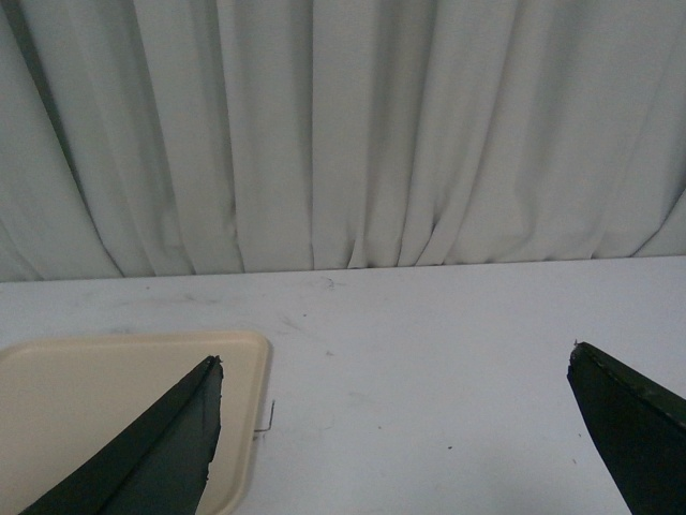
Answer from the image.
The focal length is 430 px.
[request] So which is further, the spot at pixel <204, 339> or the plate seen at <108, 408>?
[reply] spot at pixel <204, 339>
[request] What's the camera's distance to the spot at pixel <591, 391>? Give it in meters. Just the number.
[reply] 0.091
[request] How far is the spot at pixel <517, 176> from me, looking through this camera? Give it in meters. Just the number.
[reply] 0.557
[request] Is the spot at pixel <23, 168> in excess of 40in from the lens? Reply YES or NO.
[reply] NO.
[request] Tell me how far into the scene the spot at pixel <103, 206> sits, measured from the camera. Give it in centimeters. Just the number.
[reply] 54.7
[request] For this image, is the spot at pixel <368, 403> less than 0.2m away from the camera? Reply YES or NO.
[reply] NO.
